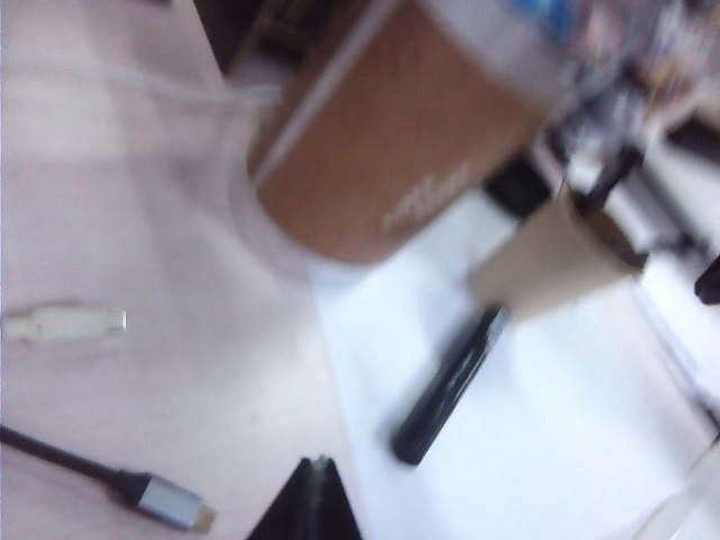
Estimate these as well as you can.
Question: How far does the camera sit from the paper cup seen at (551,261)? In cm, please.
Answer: 30.9 cm.

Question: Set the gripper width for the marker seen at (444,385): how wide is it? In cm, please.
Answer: 1.8 cm.

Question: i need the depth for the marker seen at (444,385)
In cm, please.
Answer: 27.8 cm.

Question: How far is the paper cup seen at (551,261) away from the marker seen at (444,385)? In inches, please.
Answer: 4.0 in.

